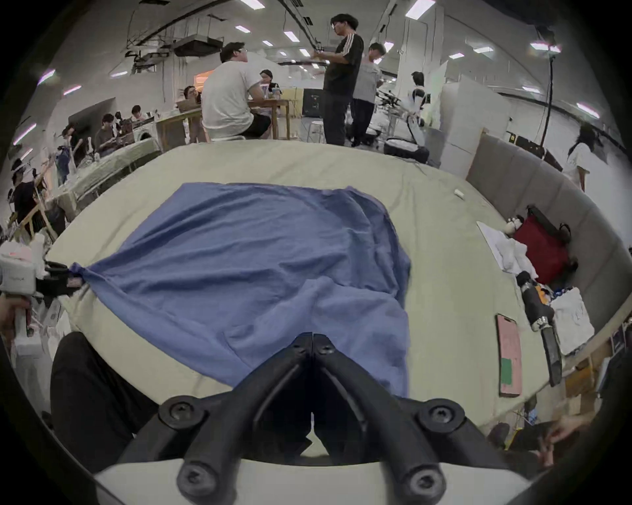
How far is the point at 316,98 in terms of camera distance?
5330 millimetres

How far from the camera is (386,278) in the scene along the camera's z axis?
28.0 cm

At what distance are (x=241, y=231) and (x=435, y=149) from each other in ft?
11.64

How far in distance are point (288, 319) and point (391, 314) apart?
127 mm

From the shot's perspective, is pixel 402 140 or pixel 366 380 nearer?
pixel 366 380

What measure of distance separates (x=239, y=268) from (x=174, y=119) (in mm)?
2514

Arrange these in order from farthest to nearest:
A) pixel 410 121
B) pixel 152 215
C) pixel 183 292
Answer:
1. pixel 410 121
2. pixel 152 215
3. pixel 183 292

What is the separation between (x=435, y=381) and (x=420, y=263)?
0.22 meters

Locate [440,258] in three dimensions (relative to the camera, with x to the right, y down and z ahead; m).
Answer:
(0.263, 0.012, 0.339)

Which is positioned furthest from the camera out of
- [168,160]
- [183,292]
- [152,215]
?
[168,160]

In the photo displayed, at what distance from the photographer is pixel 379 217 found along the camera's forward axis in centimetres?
38.3

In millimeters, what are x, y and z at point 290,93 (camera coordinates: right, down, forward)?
(-986, -6056, 5391)

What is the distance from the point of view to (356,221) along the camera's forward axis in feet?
1.14

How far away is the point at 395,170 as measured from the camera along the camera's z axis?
0.71 meters

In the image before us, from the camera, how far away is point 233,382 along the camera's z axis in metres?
0.16

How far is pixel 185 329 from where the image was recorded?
0.613 feet

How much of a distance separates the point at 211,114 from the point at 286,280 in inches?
60.09

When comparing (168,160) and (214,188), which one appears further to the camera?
(168,160)

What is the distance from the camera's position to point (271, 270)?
265 mm

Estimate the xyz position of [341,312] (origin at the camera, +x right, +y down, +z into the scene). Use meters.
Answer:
(0.032, 0.074, 0.224)

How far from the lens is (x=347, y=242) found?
31.5cm

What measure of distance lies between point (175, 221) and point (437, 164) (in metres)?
3.40

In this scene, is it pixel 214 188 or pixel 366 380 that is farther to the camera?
pixel 214 188
